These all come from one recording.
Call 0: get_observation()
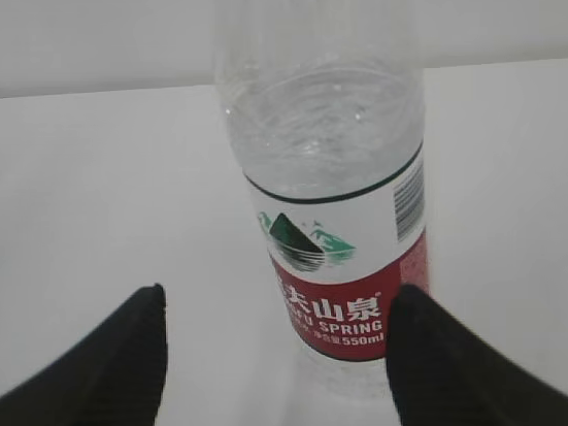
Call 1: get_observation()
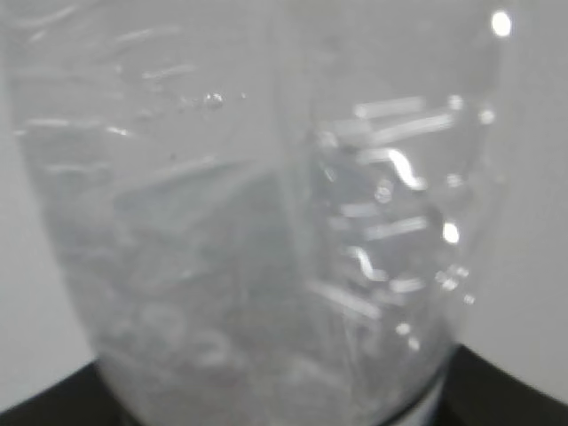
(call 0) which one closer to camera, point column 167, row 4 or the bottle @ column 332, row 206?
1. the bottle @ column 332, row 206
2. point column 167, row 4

1.

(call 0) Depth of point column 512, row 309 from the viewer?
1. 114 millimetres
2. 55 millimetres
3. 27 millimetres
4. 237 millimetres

4.

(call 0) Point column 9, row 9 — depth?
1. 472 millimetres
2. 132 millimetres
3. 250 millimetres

1.

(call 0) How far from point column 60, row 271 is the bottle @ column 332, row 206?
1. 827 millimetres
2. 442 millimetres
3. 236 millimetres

3.

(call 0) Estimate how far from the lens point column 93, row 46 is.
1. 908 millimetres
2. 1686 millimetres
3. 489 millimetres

3.

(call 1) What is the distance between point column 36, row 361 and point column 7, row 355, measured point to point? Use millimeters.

14 millimetres.

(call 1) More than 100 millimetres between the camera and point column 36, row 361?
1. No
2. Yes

2.

